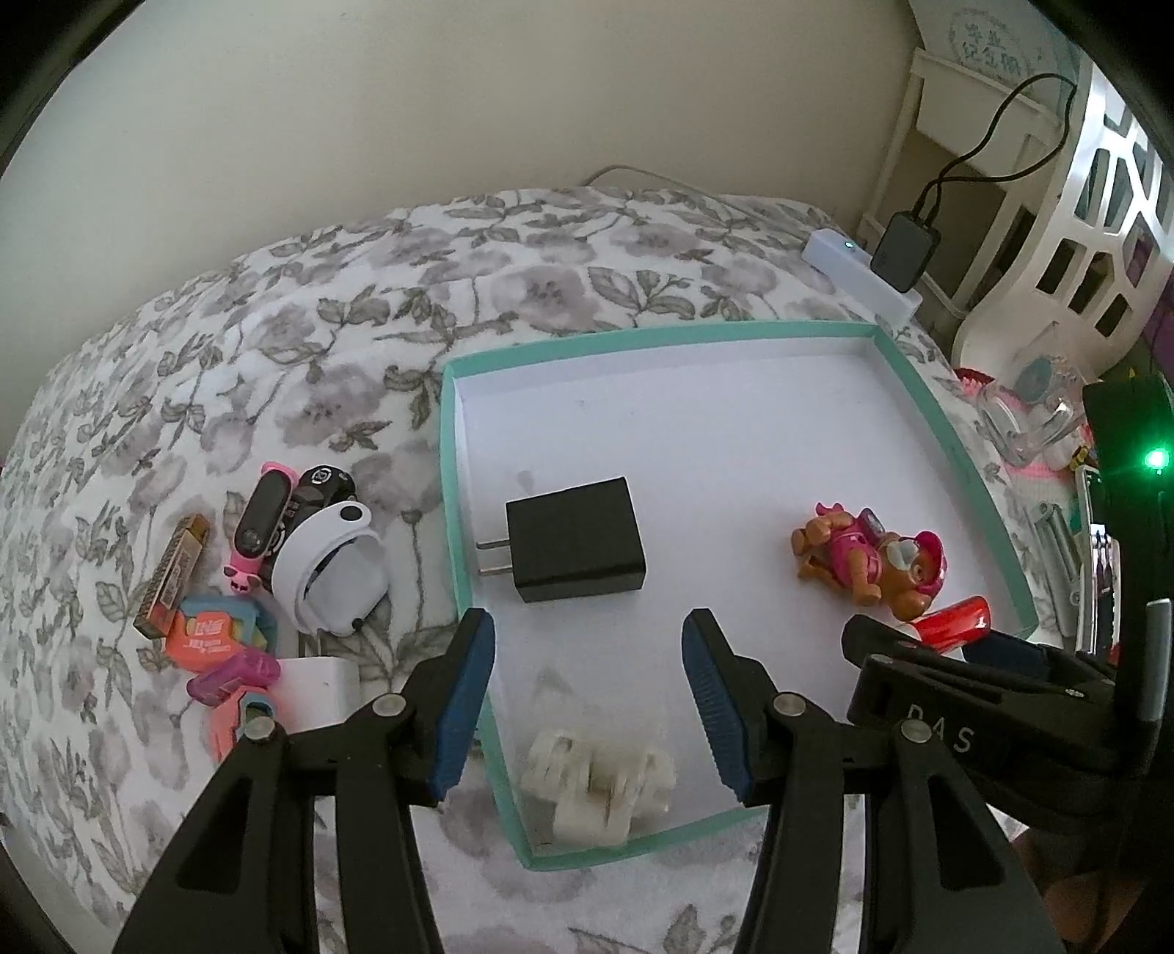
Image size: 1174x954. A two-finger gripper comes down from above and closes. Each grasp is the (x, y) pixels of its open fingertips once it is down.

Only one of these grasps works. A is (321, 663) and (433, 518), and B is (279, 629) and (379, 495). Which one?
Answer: B

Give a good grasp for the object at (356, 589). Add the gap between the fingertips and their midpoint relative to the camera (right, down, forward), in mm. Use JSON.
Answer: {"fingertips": [[285, 631], [380, 506]], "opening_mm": 76, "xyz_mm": [-116, 29, 181]}

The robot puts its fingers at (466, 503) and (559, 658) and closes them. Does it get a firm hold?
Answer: No

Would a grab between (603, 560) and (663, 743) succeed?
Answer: No

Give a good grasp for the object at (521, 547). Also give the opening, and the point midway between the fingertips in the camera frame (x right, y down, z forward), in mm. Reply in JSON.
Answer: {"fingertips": [[533, 484], [647, 627]], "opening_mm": 83, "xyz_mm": [1, 21, 194]}

